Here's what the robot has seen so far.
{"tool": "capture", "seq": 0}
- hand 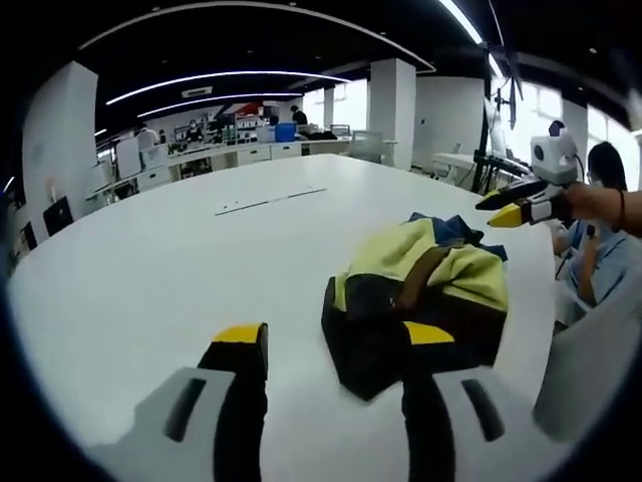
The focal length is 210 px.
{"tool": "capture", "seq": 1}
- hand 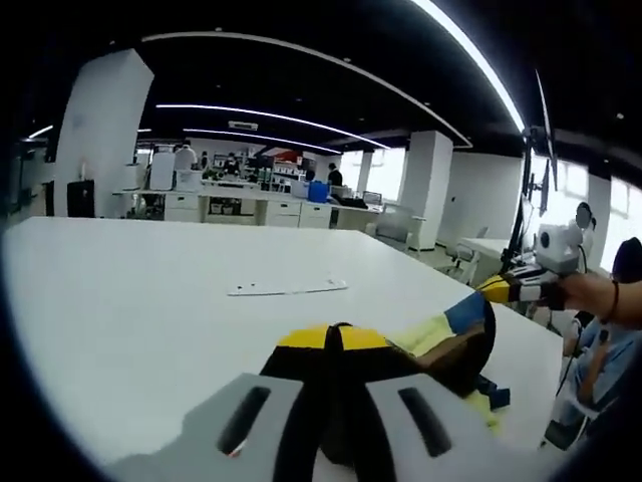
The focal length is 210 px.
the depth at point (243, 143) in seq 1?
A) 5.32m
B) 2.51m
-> A
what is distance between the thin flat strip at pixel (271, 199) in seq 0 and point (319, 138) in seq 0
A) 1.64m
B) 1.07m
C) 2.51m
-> C
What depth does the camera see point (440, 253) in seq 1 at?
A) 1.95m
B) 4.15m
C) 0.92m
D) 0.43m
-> B
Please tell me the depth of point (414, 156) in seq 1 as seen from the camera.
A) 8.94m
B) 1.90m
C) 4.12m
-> C
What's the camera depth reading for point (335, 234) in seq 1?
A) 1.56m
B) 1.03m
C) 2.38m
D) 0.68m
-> B
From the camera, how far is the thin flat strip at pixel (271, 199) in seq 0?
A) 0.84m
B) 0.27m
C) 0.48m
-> C
